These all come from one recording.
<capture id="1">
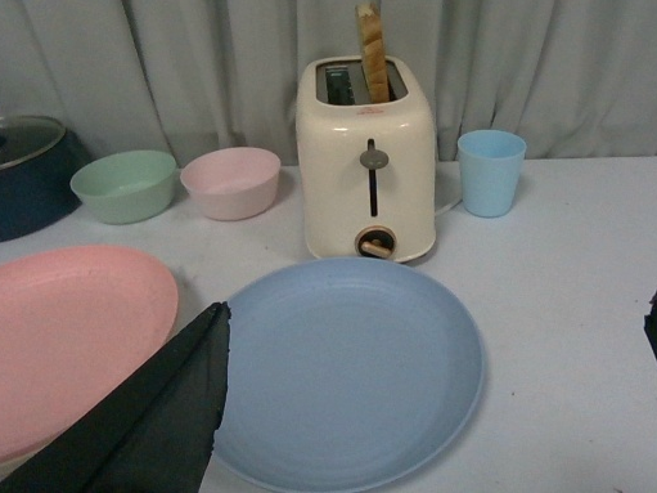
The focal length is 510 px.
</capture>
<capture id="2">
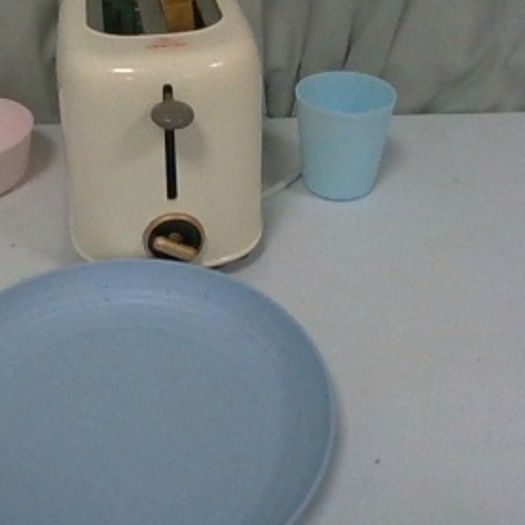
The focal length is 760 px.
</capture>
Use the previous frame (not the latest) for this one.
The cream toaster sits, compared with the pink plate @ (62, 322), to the right in the photo.
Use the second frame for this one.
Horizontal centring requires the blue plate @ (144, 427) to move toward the right.
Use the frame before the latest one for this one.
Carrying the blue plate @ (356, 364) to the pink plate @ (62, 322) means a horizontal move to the left in the frame.
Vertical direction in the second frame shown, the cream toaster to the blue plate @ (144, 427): down.
